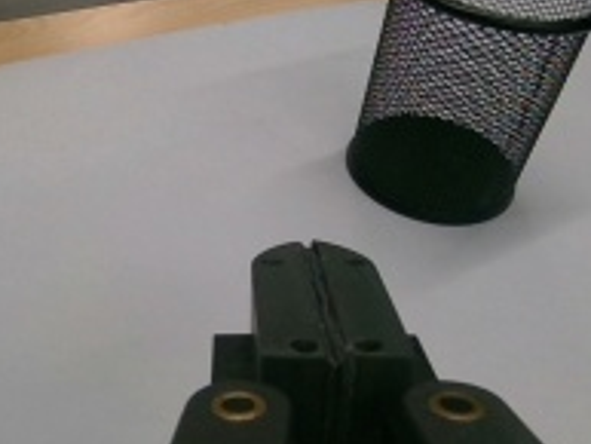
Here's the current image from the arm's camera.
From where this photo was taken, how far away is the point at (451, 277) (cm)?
Roughly 28.2 centimeters
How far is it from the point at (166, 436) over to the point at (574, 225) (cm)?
Roughly 21.7 centimeters
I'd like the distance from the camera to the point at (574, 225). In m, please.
Roughly 0.322 meters
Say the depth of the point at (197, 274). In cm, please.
Roughly 26.1 centimeters
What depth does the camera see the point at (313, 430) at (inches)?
Roughly 3.1 inches
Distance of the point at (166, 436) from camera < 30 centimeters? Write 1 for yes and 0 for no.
1
